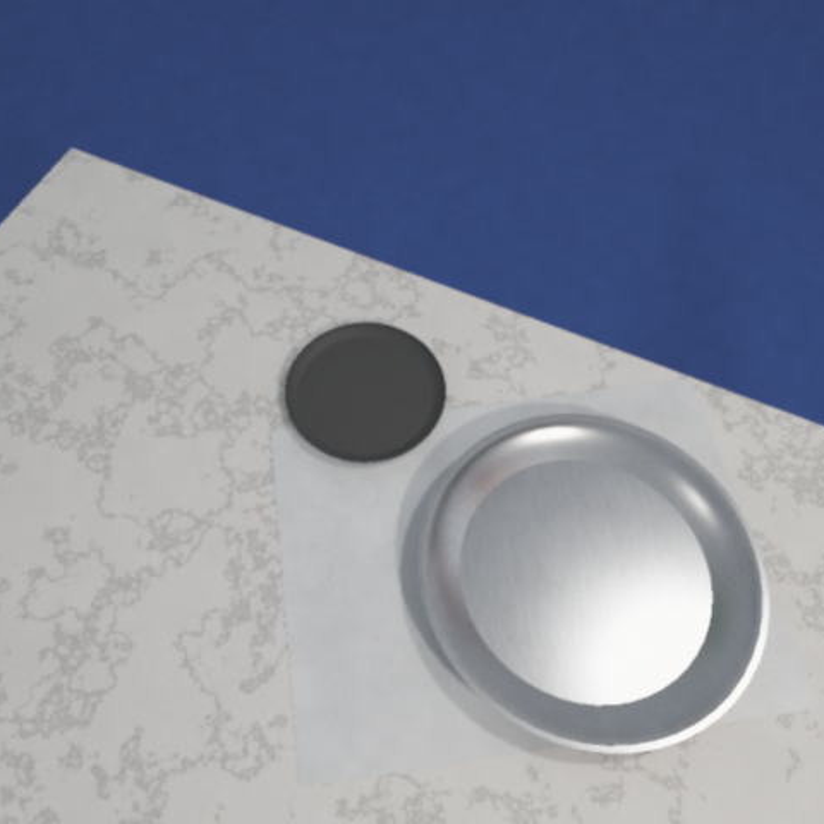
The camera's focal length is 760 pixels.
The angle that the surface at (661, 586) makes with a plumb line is 90 degrees.
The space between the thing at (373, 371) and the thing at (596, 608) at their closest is 4.1 cm.
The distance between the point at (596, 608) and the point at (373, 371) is 29.2 cm.
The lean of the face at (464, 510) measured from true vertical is 68 degrees.
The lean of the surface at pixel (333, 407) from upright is 90 degrees.
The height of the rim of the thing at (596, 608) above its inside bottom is 2.2 cm.
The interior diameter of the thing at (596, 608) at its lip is 26.9 cm.
